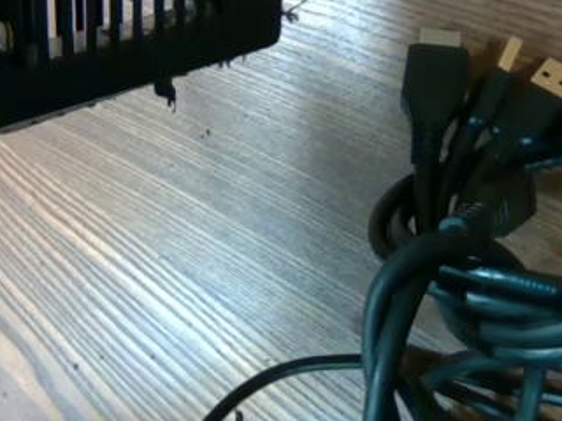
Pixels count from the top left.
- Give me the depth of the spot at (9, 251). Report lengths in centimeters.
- about 38.2 cm
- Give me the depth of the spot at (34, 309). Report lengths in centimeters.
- about 36.9 cm
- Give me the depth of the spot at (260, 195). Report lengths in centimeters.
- about 25.2 cm
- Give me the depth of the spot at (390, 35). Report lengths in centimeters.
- about 21.1 cm
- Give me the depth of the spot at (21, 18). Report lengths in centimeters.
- about 11.9 cm
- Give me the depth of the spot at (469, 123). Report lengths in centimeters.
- about 17.6 cm
